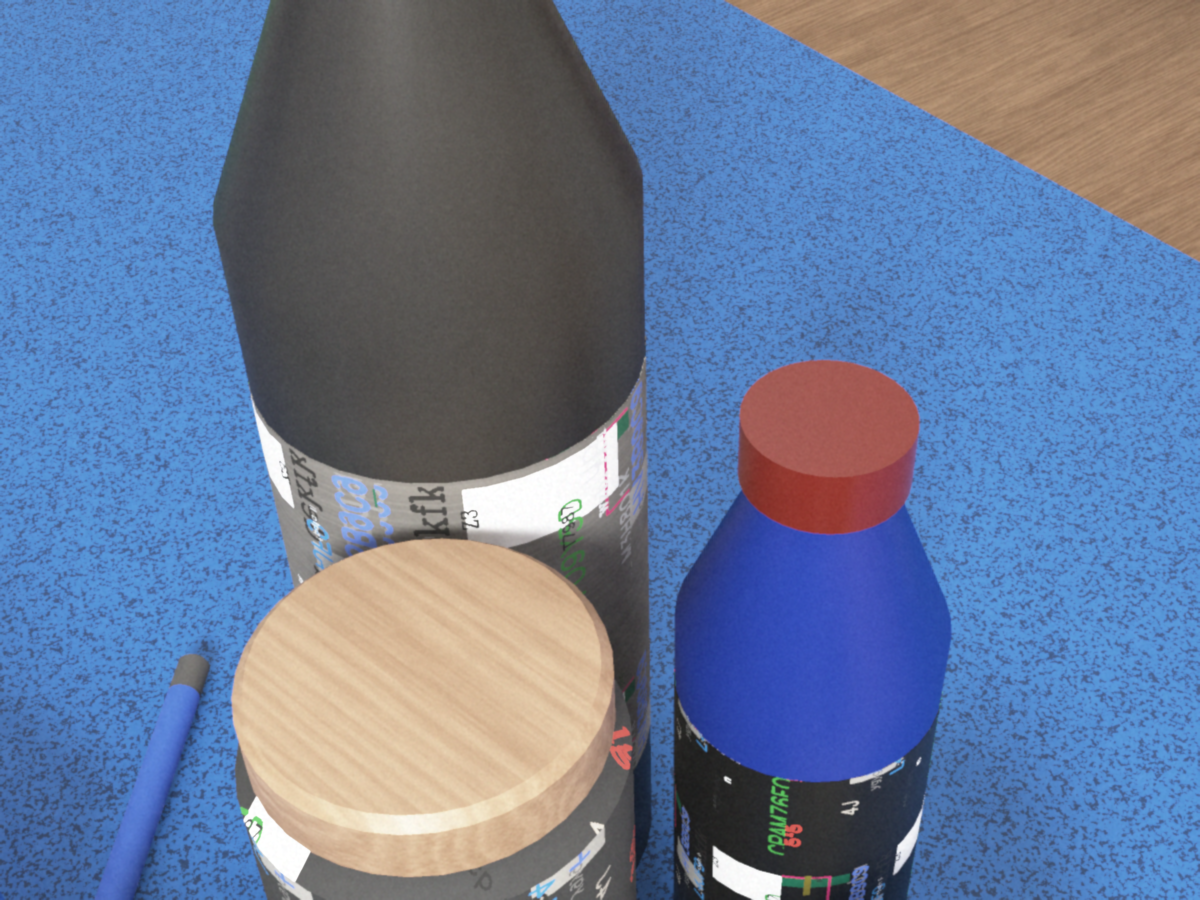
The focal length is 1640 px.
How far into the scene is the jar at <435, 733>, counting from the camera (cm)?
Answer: 25.4 centimeters
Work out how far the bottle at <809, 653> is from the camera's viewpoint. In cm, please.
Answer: 28.5 centimeters
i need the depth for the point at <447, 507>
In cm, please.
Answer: 29.0 centimeters
